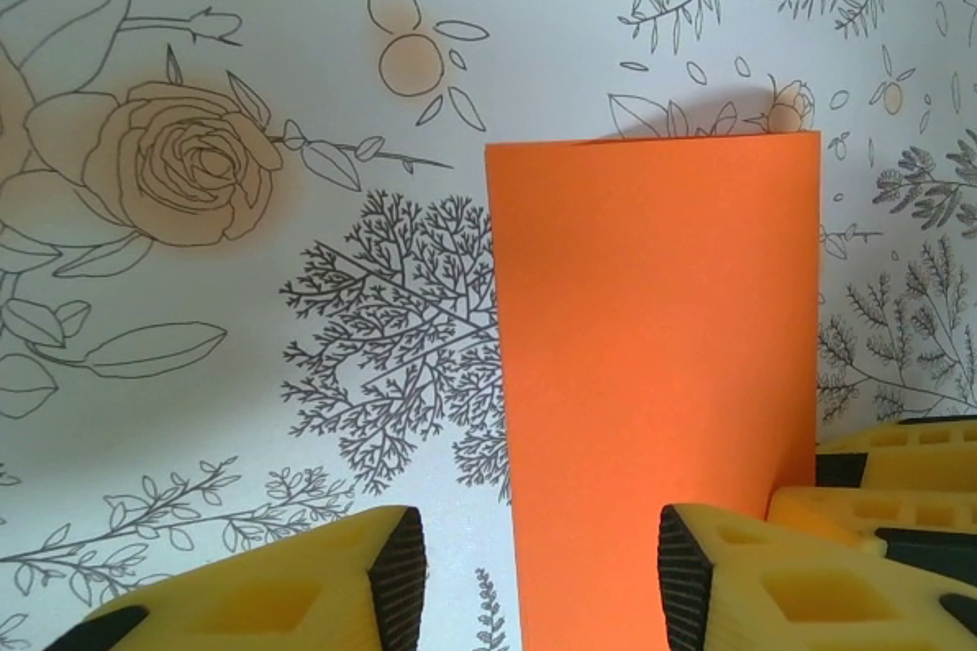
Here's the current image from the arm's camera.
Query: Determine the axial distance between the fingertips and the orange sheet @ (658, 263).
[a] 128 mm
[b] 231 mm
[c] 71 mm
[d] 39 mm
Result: c
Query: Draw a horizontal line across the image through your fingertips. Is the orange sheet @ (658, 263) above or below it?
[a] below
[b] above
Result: b
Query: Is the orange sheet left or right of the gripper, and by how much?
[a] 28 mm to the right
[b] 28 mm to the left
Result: a
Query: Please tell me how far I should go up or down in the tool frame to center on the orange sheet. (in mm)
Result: 13 mm up.
